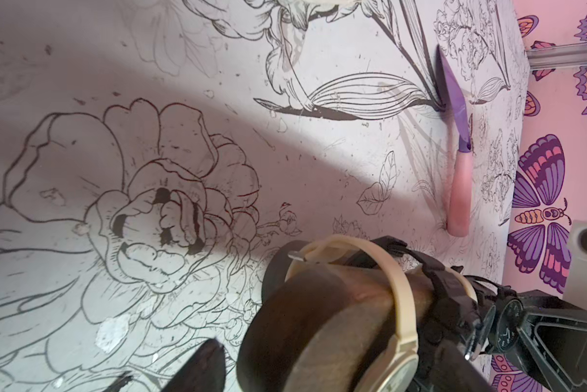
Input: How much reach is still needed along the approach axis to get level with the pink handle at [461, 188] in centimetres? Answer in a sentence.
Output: It's 27.6 centimetres.
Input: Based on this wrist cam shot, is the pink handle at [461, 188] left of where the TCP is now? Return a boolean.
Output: False
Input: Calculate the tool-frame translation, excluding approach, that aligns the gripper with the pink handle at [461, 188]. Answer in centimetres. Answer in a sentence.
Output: Go 15.4 centimetres to the right and 10.1 centimetres down.
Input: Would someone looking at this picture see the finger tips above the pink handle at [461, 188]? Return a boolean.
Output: False.
